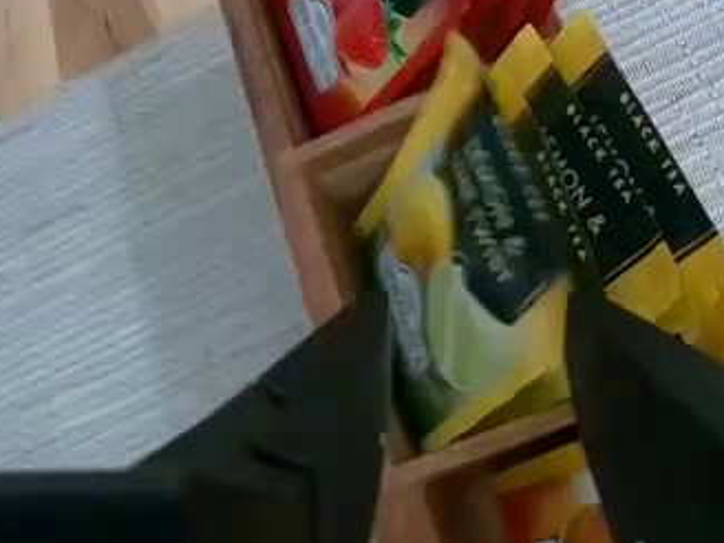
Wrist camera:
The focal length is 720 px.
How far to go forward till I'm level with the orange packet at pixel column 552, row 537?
0.9 cm along the approach axis.

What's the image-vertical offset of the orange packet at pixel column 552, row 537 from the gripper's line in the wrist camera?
Just 5.3 cm down.

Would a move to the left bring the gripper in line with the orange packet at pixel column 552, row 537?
no

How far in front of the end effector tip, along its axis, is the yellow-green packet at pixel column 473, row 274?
3.4 cm.

